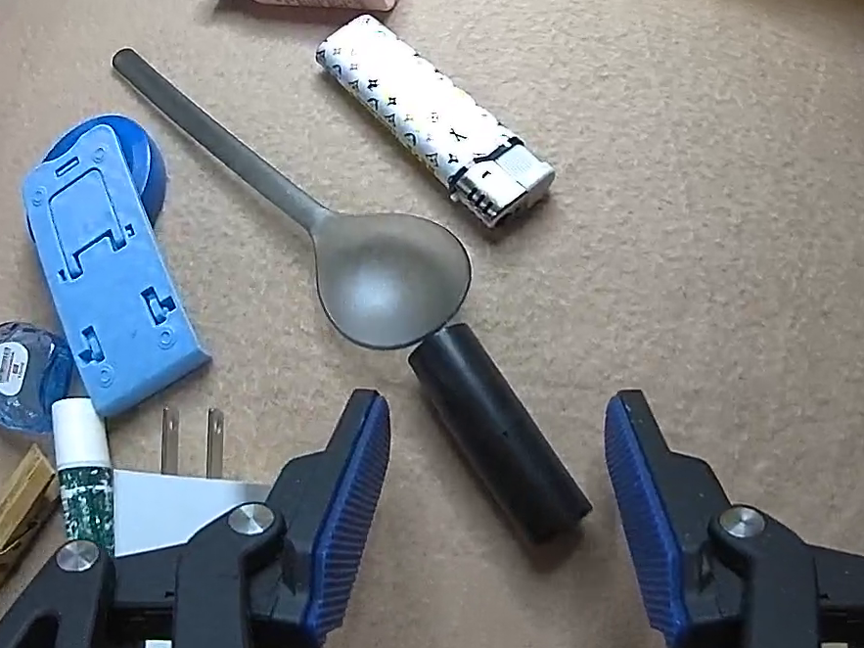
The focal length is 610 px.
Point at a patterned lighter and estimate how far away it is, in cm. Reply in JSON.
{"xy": [434, 123], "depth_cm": 15.9}
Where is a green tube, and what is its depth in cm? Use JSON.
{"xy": [84, 481], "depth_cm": 11.7}
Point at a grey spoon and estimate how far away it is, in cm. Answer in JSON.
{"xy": [337, 226], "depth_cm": 14.9}
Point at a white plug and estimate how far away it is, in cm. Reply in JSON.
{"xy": [180, 500], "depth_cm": 10.8}
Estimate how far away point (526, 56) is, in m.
0.181
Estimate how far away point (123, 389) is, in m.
0.130
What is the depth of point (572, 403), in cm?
14.0
